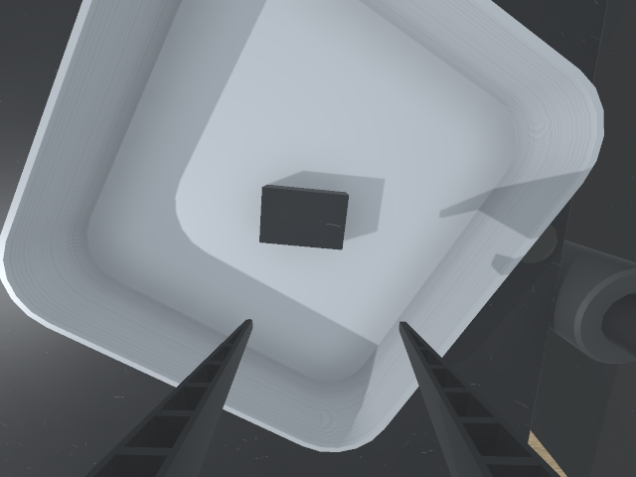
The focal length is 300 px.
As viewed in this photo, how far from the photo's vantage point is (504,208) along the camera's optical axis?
0.707 ft

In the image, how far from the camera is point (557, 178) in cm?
18.5

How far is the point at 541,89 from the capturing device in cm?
18.2

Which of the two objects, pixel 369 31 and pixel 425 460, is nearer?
pixel 369 31

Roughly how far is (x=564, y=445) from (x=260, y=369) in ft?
2.408

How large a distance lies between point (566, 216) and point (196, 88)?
309 mm

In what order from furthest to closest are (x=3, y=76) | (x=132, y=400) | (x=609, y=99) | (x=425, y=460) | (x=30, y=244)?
(x=609, y=99)
(x=425, y=460)
(x=132, y=400)
(x=3, y=76)
(x=30, y=244)

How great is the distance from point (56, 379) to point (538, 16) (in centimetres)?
50.0

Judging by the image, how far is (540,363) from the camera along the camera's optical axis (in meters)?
0.285

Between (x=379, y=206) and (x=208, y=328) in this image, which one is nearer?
(x=379, y=206)

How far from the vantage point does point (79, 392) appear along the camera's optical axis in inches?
11.33

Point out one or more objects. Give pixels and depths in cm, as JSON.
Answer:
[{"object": "bin", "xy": [299, 109], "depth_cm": 22.4}, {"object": "block", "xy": [303, 217], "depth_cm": 22.1}]

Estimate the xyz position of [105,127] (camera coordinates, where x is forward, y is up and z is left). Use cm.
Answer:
(20.3, 7.5, 14.3)

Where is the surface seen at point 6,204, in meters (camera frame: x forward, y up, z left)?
(0.242, 0.027, 0.250)

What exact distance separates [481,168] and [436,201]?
41 mm

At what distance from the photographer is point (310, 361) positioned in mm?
278

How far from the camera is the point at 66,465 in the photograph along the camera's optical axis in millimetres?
310

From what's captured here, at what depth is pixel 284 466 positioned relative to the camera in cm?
31.4
